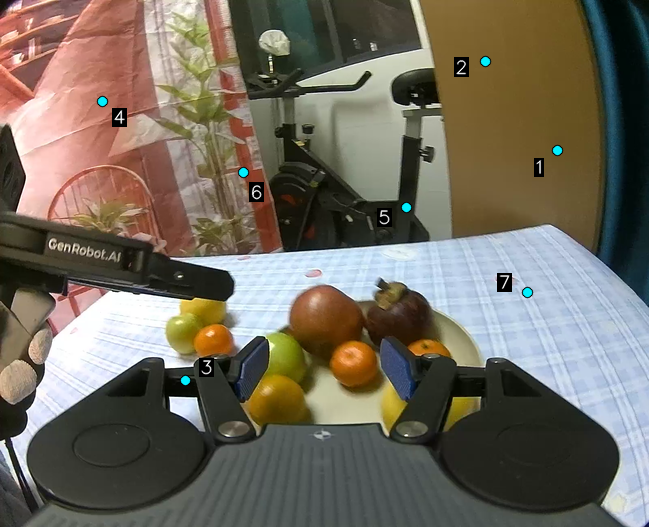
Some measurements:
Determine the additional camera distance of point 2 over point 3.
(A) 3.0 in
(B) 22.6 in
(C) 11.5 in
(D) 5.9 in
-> C
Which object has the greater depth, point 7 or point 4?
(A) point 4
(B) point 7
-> A
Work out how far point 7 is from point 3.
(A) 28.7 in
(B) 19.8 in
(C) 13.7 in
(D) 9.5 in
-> C
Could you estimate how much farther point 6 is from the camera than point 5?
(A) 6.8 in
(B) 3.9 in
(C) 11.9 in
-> A
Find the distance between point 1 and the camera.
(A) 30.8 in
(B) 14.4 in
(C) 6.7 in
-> B
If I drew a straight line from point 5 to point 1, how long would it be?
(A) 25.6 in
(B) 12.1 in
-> A
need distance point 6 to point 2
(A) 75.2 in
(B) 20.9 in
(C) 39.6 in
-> C
